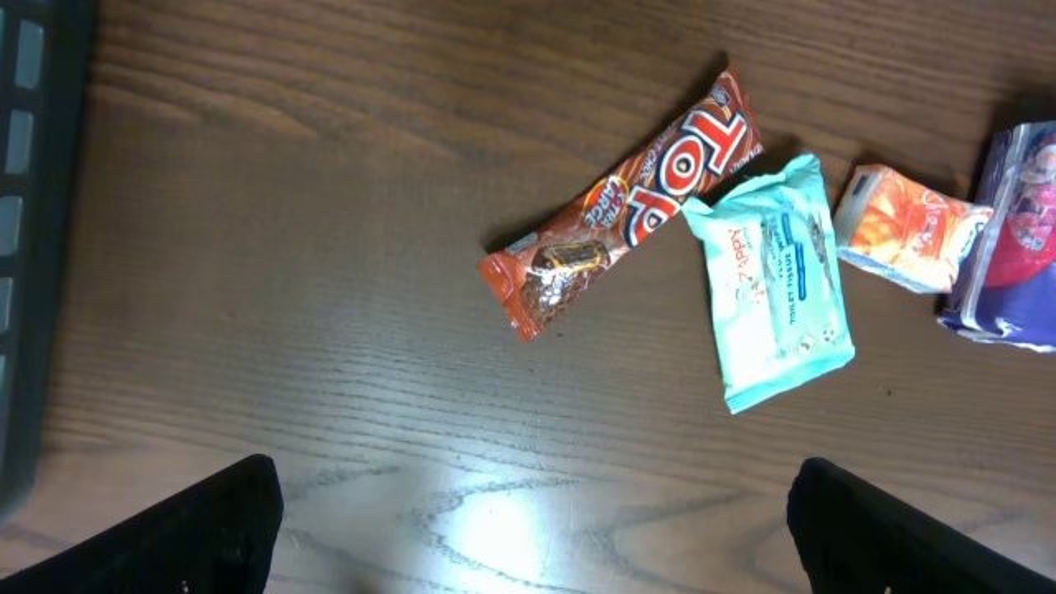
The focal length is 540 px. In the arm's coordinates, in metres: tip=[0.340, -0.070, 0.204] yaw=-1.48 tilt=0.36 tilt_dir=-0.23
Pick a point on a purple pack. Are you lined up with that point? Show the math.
Purple pack: pixel (999, 311)
Going straight down, the gripper lands at: (485, 314)
Error right in the image ≈ 0.268 m
Error up in the image ≈ 0.009 m
Image right, in the arm's axes = (cos(yaw), sin(yaw)) = (cos(-1.48), sin(-1.48)) = (0.091, -0.996)
Image up, in the arm's axes = (-sin(yaw), cos(yaw)) = (0.996, 0.091)
Move = error right × image right + error up × image up = 0.268 × (0.091, -0.996) + 0.009 × (0.996, 0.091) = (0.033, -0.266) m
Target = tip + move = (0.340, -0.070) + (0.033, -0.266) = (0.373, -0.336) m
Length of the move = √(0.033² + (-0.266)²) = 0.268 m
Lined up (within 0.02 m)? 0.268 ≥ 0.02, so no
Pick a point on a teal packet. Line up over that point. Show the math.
Teal packet: pixel (764, 231)
Going straight down, the gripper lands at: (485, 314)
Error right in the image ≈ 0.143 m
Error up in the image ≈ 0.048 m
Image right, in the arm's axes = (cos(yaw), sin(yaw)) = (cos(-1.48), sin(-1.48)) = (0.091, -0.996)
Image up, in the arm's axes = (-sin(yaw), cos(yaw)) = (0.996, 0.091)
Move = error right × image right + error up × image up = 0.143 × (0.091, -0.996) + 0.048 × (0.996, 0.091) = (0.061, -0.138) m
Target = tip + move = (0.340, -0.070) + (0.061, -0.138) = (0.401, -0.208) m
Length of the move = √(0.061² + (-0.138)²) = 0.151 m
Lined up before moving (within 0.02 m)? 0.151 ≥ 0.02, so no
